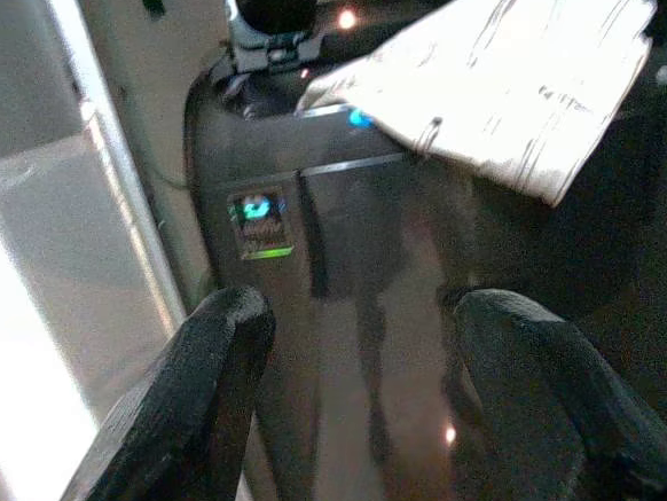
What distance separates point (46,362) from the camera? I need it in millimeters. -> That's 237mm.
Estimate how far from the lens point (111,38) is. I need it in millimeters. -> It's 327mm away.
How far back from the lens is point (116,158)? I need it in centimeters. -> 33cm, roughly.
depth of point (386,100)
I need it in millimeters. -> I'd estimate 347mm.
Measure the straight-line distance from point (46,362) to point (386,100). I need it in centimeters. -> My estimate is 28cm.
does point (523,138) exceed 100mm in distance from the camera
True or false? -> True
